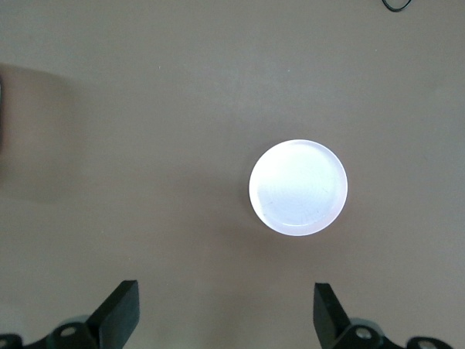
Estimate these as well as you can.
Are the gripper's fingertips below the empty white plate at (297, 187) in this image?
Yes.
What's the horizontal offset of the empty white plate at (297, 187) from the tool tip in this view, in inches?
Maybe 4.2 in right.
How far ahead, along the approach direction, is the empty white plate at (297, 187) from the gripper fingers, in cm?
Approx. 41.2 cm.
